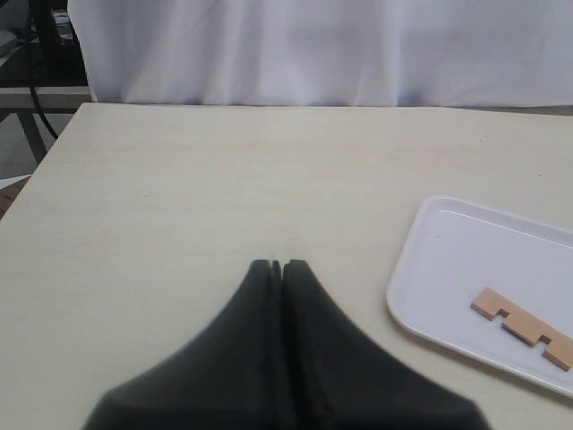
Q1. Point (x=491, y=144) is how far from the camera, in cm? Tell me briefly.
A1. The camera is separated from point (x=491, y=144) by 58.2 cm.

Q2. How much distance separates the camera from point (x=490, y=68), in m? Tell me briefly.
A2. Point (x=490, y=68) has a depth from the camera of 0.646 m.

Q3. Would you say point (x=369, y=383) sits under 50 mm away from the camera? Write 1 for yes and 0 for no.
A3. 0

